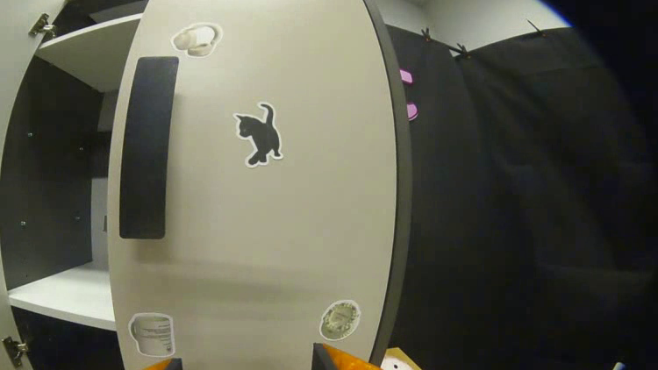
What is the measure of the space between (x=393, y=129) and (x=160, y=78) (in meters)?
0.208

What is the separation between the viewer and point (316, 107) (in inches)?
9.41

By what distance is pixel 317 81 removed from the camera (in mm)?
243

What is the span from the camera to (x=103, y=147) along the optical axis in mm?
459

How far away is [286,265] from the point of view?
0.709 ft

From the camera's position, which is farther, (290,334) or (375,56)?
(375,56)

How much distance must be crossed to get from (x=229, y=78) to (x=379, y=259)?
0.732ft

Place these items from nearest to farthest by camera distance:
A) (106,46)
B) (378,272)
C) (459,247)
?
(378,272) < (106,46) < (459,247)

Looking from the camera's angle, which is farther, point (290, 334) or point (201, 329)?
point (290, 334)

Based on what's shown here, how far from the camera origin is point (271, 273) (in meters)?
0.210

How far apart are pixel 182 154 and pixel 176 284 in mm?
114

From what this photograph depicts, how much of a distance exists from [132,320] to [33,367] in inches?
12.91

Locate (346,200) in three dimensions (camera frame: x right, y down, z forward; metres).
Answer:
(0.015, 0.014, 0.244)

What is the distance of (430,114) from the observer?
944 millimetres

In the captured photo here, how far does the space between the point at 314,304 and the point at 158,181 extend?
172 millimetres

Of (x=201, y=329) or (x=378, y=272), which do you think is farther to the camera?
(x=378, y=272)

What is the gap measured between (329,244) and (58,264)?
0.463m

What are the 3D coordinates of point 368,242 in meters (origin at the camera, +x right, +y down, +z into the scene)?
(0.037, 0.057, 0.251)

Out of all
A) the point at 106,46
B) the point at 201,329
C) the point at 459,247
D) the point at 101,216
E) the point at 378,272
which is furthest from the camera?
the point at 459,247

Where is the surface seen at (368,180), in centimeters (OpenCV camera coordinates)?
(3.6, -0.6, 25.4)

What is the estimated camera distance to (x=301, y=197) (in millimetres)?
225

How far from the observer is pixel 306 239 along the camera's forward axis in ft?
0.738

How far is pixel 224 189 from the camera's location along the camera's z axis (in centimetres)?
19.9
